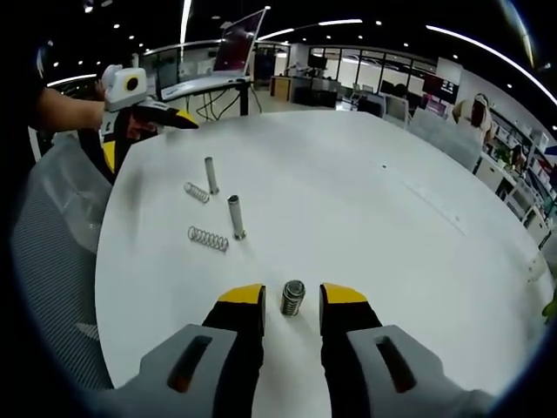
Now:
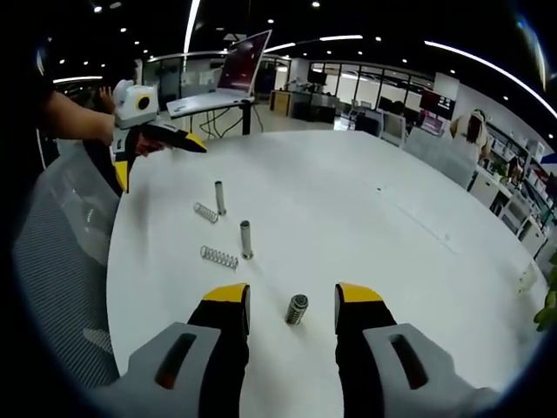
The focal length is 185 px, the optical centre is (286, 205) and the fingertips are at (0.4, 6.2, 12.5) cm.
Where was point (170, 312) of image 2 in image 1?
[159, 299]
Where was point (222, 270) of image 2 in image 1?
[211, 253]
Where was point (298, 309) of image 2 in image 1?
[294, 299]
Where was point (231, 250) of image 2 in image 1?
[222, 231]
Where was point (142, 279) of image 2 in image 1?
[131, 264]
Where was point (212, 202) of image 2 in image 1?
[204, 181]
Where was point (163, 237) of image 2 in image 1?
[152, 219]
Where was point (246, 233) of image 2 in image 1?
[236, 210]
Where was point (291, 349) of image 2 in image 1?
[291, 344]
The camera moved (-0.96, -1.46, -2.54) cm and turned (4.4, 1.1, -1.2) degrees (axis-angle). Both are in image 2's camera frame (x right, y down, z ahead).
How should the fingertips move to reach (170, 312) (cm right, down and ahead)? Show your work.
Match in image 1: (159, 299)
Lens distortion: too large to triangulate
Estimated depth ~ 15.2 cm
Right of the camera ~ -13.1 cm
Down from the camera ~ 12.1 cm
From the fingertips = (right, down, depth) - fingertips = (-13.1, 12.1, 15.2) - (0.4, 6.2, 12.5) = (-13.5, 5.9, 2.7) cm
Is that point where the fingertips would close? no
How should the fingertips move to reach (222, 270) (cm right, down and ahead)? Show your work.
Match in image 1: (211, 253)
Lens distortion: small
Without the rotation = (211, 253) rotated by (-4.4, -1.1, 1.2) degrees = (204, 267)
Shift in x = 204 - 222 = -18 px
Pixels from centre = 204 - 286 = -82 px
Depth = (focal length * move right - pixels from centre * move ahead) / shift = (185 * (-0.96) - (-82) * (-2.54)) / (-18) = (-177.6 - 208.28) / (-18) = -385.88 / (-18) = 21.4 cm
Right of the camera ~ -8.1 cm
Down from the camera ~ 8.2 cm
From the fingertips = (right, down, depth) - fingertips = (-8.1, 8.2, 21.4) - (0.4, 6.2, 12.5) = (-8.5, 2.0, 8.9) cm
Is that point where the fingertips would close? no
